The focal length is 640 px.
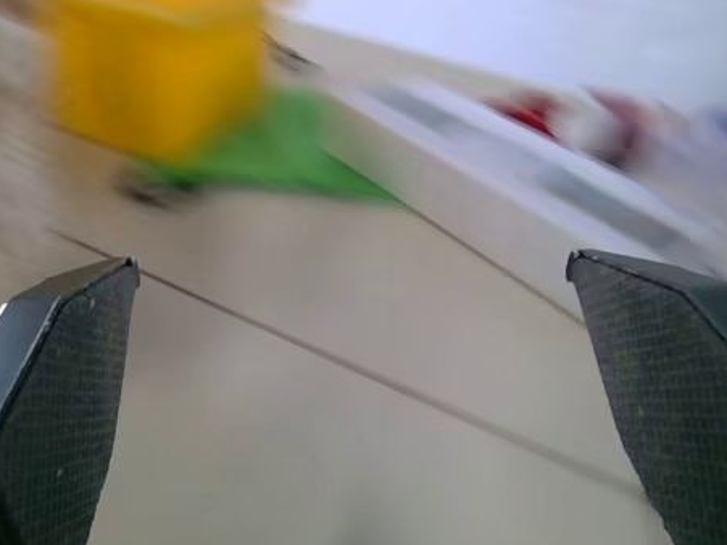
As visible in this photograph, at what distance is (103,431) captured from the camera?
3.15 inches

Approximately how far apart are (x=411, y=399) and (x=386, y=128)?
16.3 centimetres

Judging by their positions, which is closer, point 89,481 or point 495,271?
point 89,481

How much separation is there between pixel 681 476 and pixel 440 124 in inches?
11.60

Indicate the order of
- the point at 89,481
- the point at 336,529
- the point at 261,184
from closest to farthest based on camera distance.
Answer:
the point at 89,481 → the point at 336,529 → the point at 261,184

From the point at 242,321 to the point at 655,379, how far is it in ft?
0.622

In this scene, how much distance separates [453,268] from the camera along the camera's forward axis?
12.63 inches

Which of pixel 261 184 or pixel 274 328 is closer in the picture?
pixel 274 328

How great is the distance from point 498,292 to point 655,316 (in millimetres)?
231

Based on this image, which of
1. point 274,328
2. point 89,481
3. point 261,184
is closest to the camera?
point 89,481

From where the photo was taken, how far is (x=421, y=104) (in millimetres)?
369

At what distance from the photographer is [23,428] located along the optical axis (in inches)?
2.34

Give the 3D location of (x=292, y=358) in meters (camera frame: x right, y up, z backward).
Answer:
(-0.027, -0.033, -0.241)

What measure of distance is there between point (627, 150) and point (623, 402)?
1.129 ft

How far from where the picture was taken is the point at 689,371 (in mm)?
76

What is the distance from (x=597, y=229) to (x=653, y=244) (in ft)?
0.175

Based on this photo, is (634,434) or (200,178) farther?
(200,178)

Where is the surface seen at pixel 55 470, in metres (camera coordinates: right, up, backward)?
(-0.033, -0.021, -0.066)

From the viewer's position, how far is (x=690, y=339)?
0.249 feet

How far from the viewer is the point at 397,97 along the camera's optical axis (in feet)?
1.215

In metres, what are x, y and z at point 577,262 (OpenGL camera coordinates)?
(0.034, 0.002, -0.107)

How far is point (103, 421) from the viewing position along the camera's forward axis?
0.080 meters

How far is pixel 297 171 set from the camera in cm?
35.6
